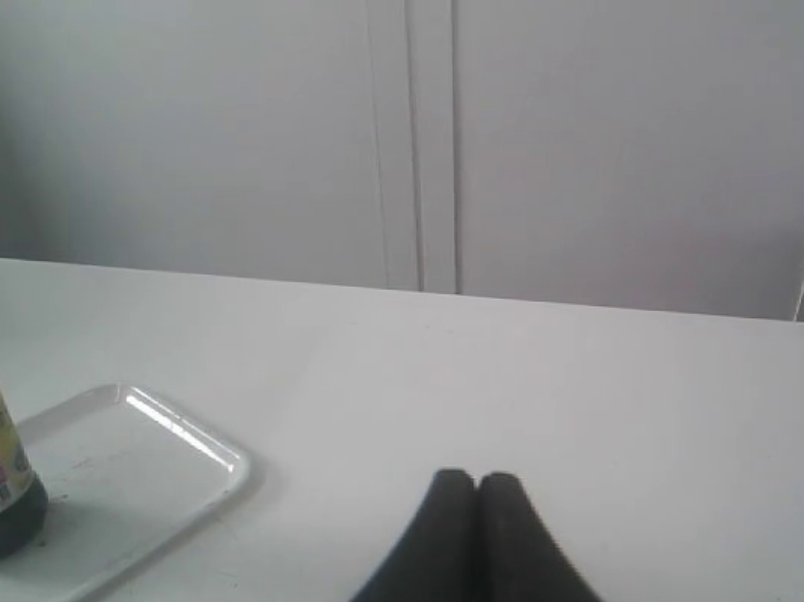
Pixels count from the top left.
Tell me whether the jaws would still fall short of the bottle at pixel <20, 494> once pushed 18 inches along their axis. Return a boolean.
false
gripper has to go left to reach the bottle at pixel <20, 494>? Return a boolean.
true
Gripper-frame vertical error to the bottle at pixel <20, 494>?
7.2 inches down
